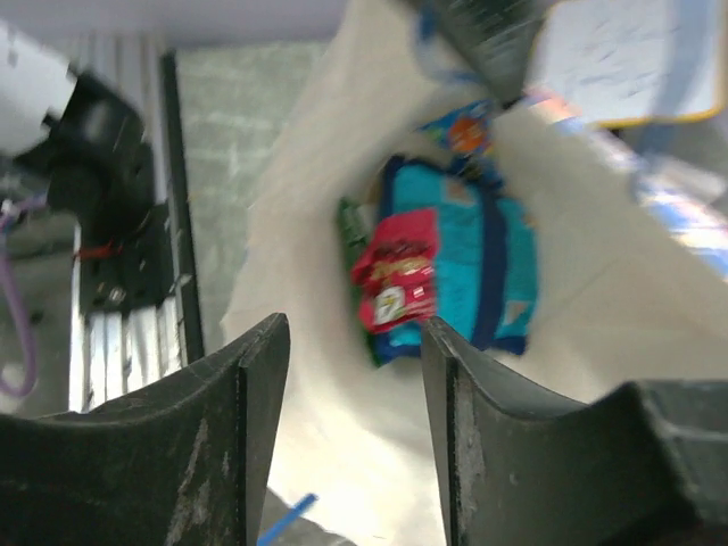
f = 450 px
Out of the surface at (x=380, y=322) and the surface at (x=229, y=527), which is closer in?
the surface at (x=229, y=527)
The surface at (x=631, y=118) further away than the surface at (x=107, y=416)? Return a boolean.
true
Judging by depth only, is the surface at (x=588, y=38) nearer to the viewer than the surface at (x=622, y=278)? Return a boolean.
false
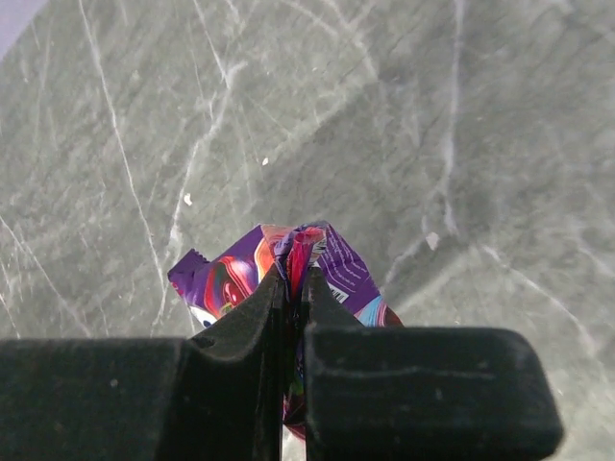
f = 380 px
Out of the surface at (x=271, y=281) and the surface at (x=106, y=202), which is closer in?
the surface at (x=271, y=281)
The surface at (x=390, y=174) further away than the surface at (x=204, y=273)? Return a boolean.
true
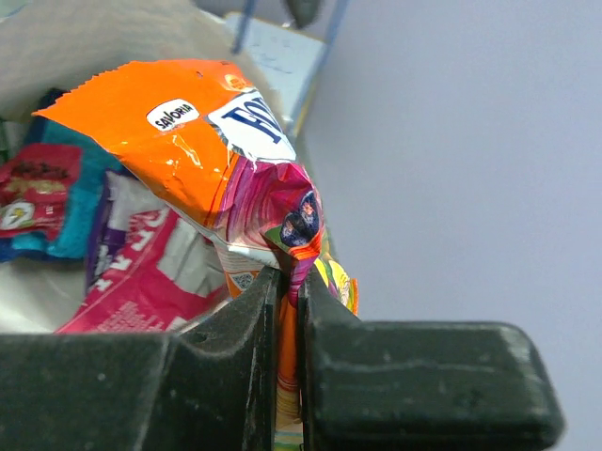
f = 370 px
Out of the surface at (x=307, y=245) and the surface at (x=507, y=249), which is closer in?
the surface at (x=307, y=245)
The surface at (x=387, y=163) further away than the surface at (x=197, y=202)? Return a boolean.
true
